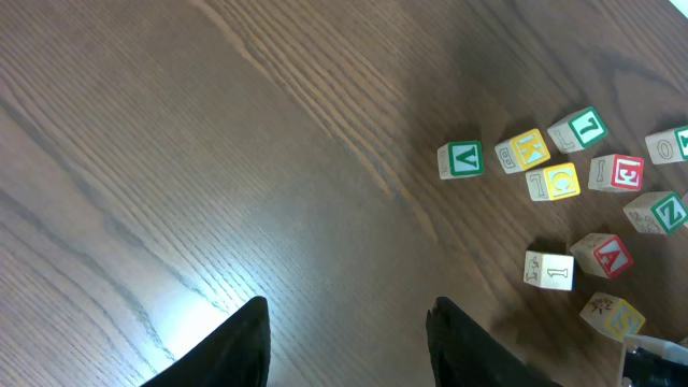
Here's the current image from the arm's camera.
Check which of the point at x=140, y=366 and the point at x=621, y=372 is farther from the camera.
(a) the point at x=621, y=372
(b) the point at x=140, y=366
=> (b) the point at x=140, y=366
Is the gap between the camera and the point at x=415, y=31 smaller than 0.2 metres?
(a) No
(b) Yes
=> (a) No
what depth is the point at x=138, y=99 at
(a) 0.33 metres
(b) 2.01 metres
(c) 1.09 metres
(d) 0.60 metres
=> (a) 0.33 metres
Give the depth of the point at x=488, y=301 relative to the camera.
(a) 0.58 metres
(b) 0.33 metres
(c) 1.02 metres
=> (b) 0.33 metres
